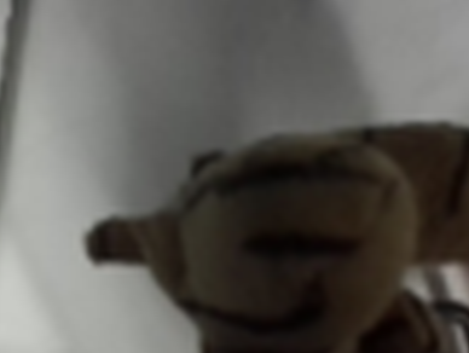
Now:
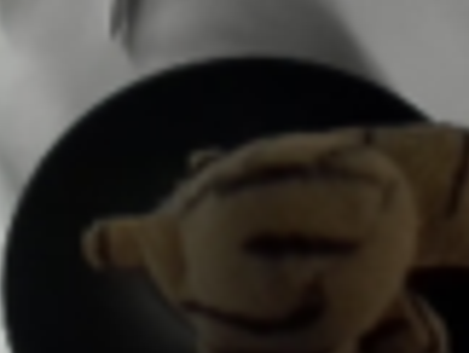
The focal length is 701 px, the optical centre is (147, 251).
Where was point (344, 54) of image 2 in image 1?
out of view
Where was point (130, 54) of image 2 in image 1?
out of view
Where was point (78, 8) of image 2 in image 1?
out of view
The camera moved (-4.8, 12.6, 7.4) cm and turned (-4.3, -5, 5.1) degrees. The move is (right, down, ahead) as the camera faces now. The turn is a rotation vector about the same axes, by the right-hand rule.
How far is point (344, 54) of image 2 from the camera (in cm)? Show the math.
Same point in image 1: out of view, so can't triangulate
Depth by eye: about 26.5 cm
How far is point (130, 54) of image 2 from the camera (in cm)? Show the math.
Same point in image 1: out of view, so can't triangulate
Depth by eye: about 27.4 cm
